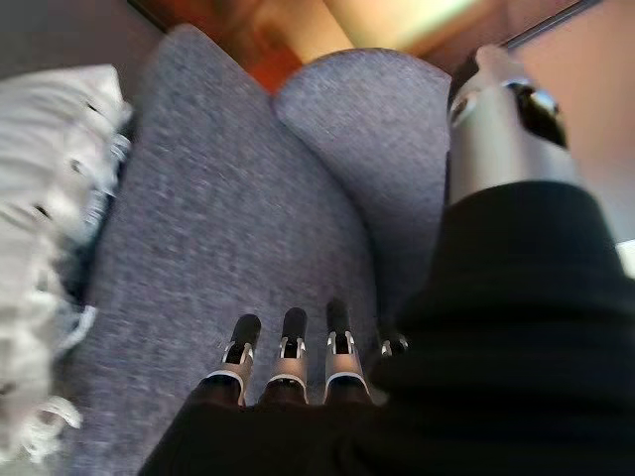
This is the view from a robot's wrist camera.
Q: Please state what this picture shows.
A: The picture shows a black and silver robotic hand held above grey upholstered furniture, with a white tasselled fabric item to the left.
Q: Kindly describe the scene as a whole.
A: A robotic hand with dark fingertips and metallic joints reaches over grey fabric-covered furniture. A white fabric item with tassels lies along the left side, and a brown and orange surface with a bright patch of light appears at the top.
Q: In this picture, how far from the camera is the cushion @ column 49, row 247? (Unit: cm) Use a full sentence.
A: From where the picture was taken, the cushion @ column 49, row 247 is about 29.0 cm away.
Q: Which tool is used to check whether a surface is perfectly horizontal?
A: A spirit level
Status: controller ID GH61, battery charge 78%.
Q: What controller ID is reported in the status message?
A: The reported controller ID is GH61.
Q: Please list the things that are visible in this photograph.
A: Robotic fingers, grey upholstered furniture, white tasselled fabric item
